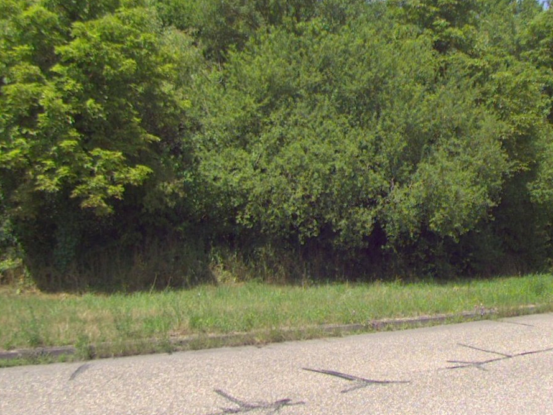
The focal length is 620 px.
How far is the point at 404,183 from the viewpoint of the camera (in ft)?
46.6

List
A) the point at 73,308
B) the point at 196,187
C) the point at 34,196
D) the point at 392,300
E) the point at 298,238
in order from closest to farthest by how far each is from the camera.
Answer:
the point at 73,308 → the point at 392,300 → the point at 34,196 → the point at 196,187 → the point at 298,238

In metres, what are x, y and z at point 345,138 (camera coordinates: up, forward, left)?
(1.53, 14.26, -1.61)

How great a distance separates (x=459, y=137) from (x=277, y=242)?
17.4ft

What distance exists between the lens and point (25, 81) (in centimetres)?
1200

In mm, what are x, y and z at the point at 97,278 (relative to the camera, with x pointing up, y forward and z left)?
(-1500, 13732, 3894)

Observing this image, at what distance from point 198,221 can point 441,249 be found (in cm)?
727

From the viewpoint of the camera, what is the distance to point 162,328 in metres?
7.64

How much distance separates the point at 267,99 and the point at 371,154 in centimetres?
297

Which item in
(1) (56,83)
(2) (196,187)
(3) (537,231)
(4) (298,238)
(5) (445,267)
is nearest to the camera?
(1) (56,83)

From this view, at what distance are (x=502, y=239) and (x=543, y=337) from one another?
11380mm

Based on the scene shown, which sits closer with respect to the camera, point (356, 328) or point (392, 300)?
point (356, 328)

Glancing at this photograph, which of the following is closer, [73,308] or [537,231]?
[73,308]

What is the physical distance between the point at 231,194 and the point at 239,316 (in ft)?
22.4

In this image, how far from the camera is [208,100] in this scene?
15782mm

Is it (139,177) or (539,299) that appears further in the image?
(139,177)

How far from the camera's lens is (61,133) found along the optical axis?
1196 centimetres

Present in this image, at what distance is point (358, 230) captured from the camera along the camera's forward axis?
14477 mm

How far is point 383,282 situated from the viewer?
14515 mm

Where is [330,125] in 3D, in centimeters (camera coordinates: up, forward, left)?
(185, 1445, -129)

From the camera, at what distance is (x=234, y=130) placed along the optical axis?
15.5 meters

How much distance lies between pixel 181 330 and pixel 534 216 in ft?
52.5

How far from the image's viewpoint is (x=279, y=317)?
8273 mm
